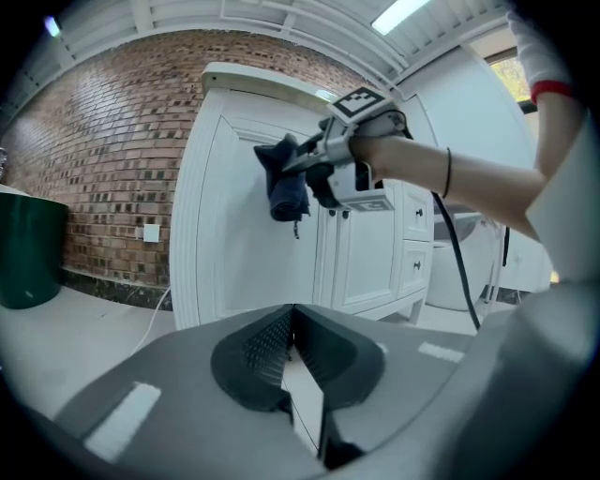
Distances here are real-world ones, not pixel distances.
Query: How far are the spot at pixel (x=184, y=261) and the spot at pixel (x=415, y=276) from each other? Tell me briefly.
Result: About 0.746 m.
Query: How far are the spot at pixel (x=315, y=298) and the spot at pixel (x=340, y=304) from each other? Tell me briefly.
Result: About 0.078 m.
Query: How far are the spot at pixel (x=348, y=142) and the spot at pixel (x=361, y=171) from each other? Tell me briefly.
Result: About 0.036 m.
